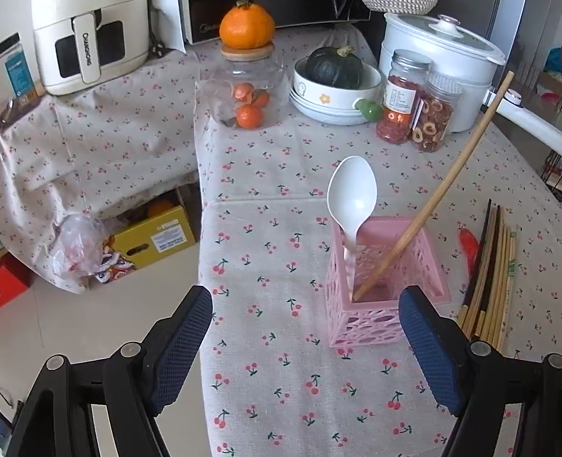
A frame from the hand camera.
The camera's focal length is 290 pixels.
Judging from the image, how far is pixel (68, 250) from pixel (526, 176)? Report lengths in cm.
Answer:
~85.5 centimeters
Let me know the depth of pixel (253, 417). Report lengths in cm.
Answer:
~20.9 centimeters
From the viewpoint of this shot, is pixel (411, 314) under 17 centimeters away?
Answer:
Yes
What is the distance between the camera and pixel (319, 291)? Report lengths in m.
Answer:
~0.286 meters
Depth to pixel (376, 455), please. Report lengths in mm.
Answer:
~180 millimeters
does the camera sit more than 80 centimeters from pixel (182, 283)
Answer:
No
